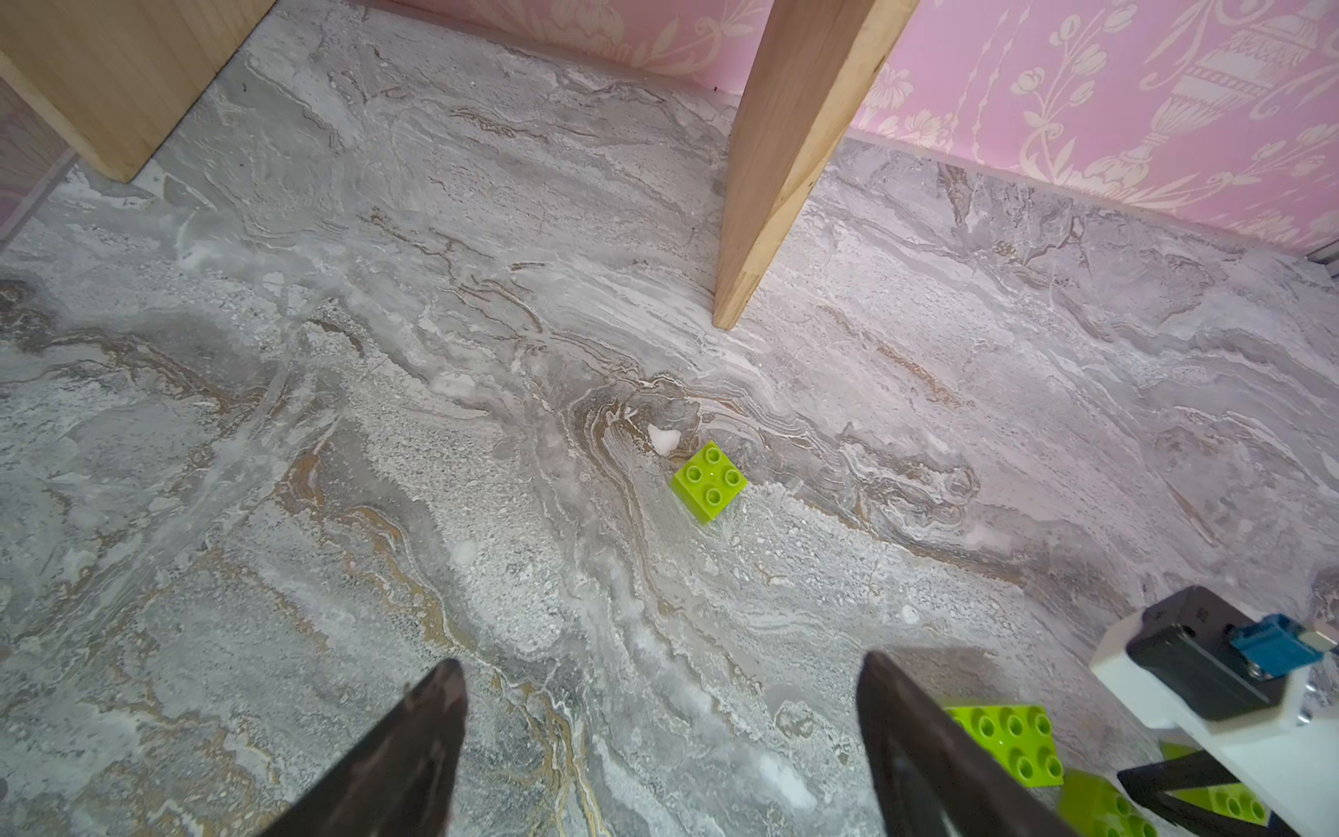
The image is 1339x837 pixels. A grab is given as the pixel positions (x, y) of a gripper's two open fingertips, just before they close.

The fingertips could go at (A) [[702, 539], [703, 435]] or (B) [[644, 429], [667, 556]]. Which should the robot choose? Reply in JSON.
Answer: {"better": "A", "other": "slips"}

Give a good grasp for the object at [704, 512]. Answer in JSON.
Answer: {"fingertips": [[673, 518], [734, 456]]}

